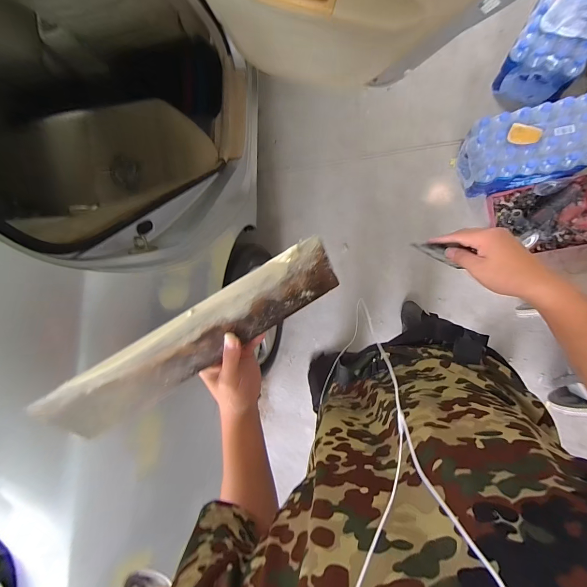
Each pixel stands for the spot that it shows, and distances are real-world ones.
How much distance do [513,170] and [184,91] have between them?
1.349 meters

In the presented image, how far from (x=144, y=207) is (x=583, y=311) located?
88.2 cm

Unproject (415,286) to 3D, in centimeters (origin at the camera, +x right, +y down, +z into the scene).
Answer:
(53.4, -2.9, 130.6)

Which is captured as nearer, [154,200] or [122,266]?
[122,266]

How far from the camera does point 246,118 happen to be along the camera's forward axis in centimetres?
119.4

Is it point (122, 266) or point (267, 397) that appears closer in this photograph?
point (122, 266)

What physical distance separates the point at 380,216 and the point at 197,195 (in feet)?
2.643

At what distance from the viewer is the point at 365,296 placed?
1.387 m

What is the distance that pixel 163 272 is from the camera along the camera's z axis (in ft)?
2.192

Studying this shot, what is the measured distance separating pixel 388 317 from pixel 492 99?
980 mm

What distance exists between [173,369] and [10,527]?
19.92 inches

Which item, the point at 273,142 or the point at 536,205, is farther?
the point at 273,142

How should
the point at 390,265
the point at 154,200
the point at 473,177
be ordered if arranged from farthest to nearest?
the point at 390,265
the point at 473,177
the point at 154,200

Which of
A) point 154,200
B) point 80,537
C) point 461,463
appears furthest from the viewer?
point 154,200

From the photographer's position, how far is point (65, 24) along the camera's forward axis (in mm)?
1071

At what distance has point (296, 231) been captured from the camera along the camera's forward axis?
1.465 metres

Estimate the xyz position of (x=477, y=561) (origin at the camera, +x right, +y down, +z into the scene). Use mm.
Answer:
(106, 155, 172)

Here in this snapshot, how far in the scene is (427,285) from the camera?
1292 mm

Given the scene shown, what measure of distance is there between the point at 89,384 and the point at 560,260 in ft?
5.051

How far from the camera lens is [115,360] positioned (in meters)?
0.320

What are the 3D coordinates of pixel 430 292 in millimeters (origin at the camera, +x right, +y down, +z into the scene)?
(594, -5, 1293)

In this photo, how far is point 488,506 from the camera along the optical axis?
0.643ft

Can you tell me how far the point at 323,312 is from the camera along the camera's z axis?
144.6 centimetres
